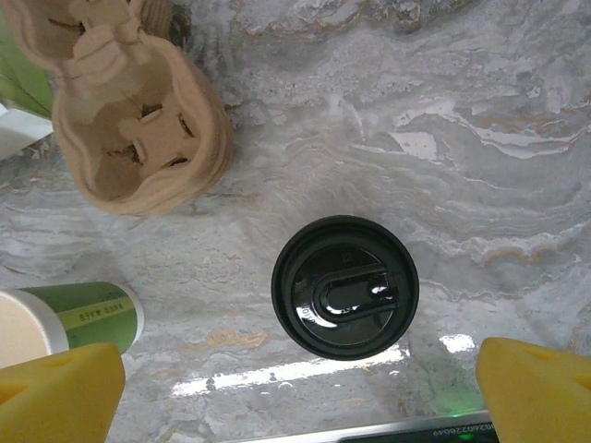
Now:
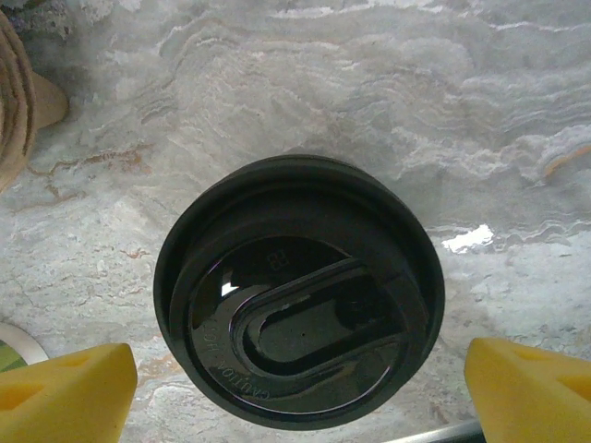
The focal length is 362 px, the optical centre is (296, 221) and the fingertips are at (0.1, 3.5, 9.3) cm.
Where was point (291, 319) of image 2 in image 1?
[345, 286]
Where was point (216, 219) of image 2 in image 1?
[320, 235]
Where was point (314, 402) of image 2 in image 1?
[346, 336]
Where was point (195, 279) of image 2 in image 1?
[306, 258]
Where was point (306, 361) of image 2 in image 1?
[347, 310]
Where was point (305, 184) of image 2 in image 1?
[365, 228]
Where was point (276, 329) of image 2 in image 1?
[337, 290]
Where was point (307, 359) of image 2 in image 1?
[347, 309]
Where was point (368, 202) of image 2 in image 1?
[391, 243]
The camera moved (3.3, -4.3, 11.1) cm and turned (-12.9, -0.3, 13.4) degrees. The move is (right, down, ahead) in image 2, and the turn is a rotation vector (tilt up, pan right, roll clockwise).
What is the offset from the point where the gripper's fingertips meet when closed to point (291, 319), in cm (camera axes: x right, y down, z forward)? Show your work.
In image 1: (345, 286)
Lens distortion: small
With the camera's turn undone = (345, 286) rotated by (12.9, 0.3, -13.4) degrees = (351, 191)
Disparity in y = 191 - 319 = -128 px
Pixels from centre = 191 - 221 = -30 px
Depth = (focal length * move down - pixels from centre * move ahead) / disparity = (362 * (-4.3) - (-30) * 11.1) / (-128) = (-1556.6 - (-333)) / (-128) = -1223.6 / (-128) = 9.6 cm
Right of the camera = (x - centre x) * depth / focal length = (291 - 296) * 9.6 / 362 = -0.1 cm
Down from the camera = (y - centre y) * depth / focal length = (319 - 221) * 9.6 / 362 = 2.6 cm
Offset = (right, down, depth) - fingertips = (-0.1, 2.6, 9.6) - (0.1, 3.5, 9.3) = (-0.2, -0.9, 0.3) cm
Is that point where the fingertips would close? maybe
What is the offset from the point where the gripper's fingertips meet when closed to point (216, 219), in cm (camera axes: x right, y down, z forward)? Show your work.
In image 1: (320, 235)
Lens distortion: small
With the camera's turn undone = (320, 235) rotated by (12.9, 0.3, -13.4) degrees = (315, 147)
Disparity in x = 315 - 216 = 99 px
Pixels from centre = 315 - 296 = 19 px
Depth = (focal length * move right - pixels from centre * move ahead) / disparity = (362 * 3.3 - 19 * 11.1) / 99 = (1194.6 - 210.9) / 99 = 983.7 / 99 = 9.9 cm
Right of the camera = (x - centre x) * depth / focal length = (216 - 296) * 9.9 / 362 = -2.2 cm
Down from the camera = (y - centre y) * depth / focal length = (219 - 221) * 9.9 / 362 = -0.1 cm
Offset = (right, down, depth) - fingertips = (-2.2, -0.1, 9.9) - (0.1, 3.5, 9.3) = (-2.3, -3.6, 0.6) cm
Is that point where the fingertips would close? no
